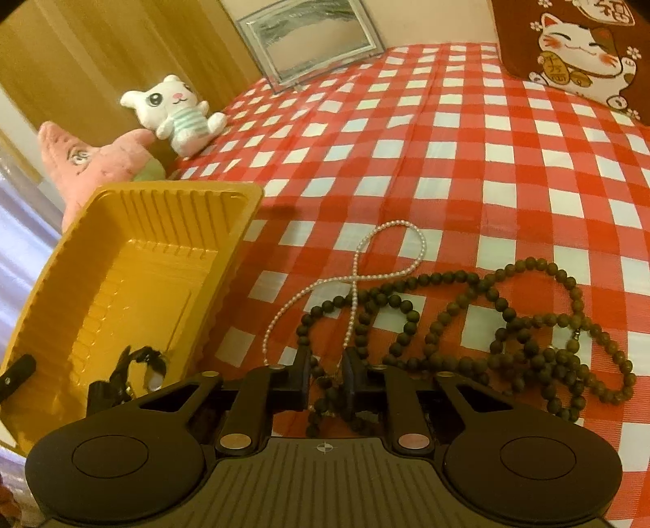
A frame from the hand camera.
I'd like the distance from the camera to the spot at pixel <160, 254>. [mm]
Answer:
282 millimetres
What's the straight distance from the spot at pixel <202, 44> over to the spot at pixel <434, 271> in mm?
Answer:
679 millimetres
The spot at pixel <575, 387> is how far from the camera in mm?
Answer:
109 millimetres
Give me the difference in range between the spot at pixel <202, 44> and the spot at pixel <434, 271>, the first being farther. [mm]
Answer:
286 millimetres
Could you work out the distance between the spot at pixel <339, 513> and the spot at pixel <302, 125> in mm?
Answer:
409 millimetres
